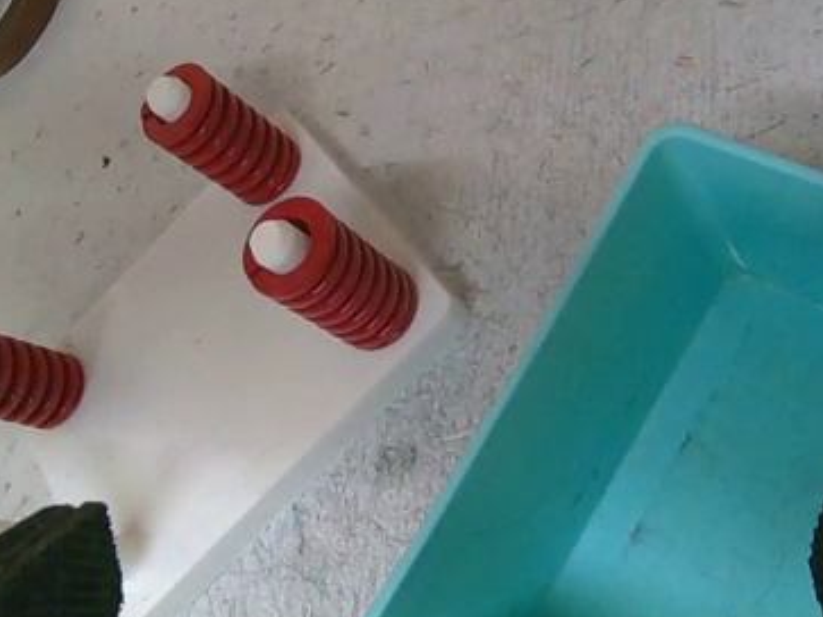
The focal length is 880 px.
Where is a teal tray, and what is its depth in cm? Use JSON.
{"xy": [771, 330], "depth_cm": 23.7}
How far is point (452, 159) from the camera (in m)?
0.31
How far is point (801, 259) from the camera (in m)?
0.21
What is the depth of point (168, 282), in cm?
33.5
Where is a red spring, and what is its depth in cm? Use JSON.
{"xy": [223, 137], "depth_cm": 29.2}
